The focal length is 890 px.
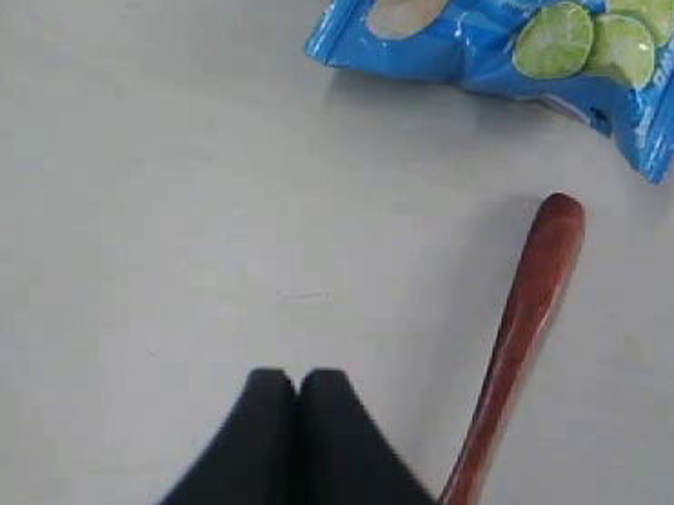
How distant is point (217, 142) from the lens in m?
0.321

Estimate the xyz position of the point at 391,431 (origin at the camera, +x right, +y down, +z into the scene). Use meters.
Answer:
(0.017, 0.056, 0.288)

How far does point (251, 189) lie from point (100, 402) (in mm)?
89

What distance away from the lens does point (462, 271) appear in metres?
0.304

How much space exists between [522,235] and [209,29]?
0.139 metres

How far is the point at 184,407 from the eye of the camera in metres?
0.293

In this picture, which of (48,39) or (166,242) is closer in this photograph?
(166,242)

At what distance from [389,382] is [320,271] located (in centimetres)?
4.4

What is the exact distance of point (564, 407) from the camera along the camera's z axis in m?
0.289

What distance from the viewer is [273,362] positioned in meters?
0.297

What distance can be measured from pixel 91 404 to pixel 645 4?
0.709 feet

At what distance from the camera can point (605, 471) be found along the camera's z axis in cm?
28.3

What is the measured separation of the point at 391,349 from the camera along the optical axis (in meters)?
0.296

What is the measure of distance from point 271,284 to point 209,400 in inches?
1.72

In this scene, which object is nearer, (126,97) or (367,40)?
(367,40)

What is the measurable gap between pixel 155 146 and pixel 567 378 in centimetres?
16.2

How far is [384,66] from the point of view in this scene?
0.992ft

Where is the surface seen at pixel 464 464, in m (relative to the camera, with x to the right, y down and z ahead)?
(0.038, 0.064, 0.280)

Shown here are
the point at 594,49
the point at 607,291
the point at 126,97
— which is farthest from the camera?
the point at 126,97

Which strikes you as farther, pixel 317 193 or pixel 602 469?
pixel 317 193

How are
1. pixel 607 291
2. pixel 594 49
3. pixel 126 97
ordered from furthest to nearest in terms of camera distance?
pixel 126 97
pixel 607 291
pixel 594 49

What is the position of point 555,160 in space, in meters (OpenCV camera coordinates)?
(0.075, -0.032, 0.314)

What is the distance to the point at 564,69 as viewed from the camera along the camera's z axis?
28.3 centimetres
